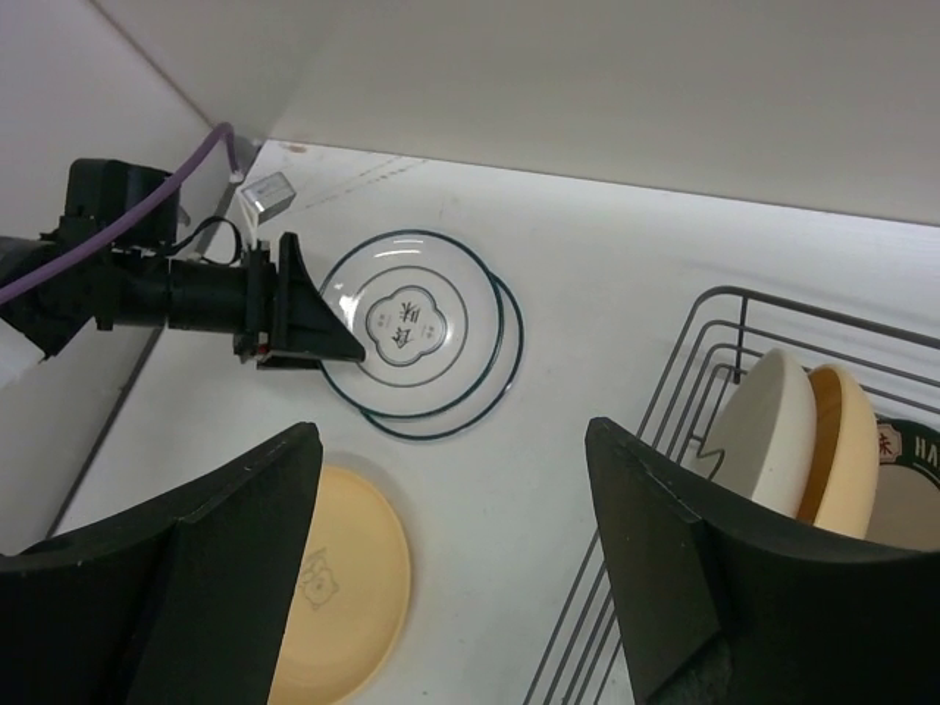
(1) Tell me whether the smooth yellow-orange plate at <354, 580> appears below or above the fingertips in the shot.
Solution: below
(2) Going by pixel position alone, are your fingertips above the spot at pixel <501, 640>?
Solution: yes
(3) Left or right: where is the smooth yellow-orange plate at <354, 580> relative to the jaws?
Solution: left
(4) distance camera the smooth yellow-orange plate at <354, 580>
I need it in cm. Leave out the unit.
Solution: 49.7
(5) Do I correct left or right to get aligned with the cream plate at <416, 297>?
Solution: left
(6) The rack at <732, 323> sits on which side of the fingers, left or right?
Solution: right
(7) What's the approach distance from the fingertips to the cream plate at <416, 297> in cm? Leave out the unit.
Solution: 33.7
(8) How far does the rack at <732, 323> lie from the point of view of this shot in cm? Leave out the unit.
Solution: 47.2
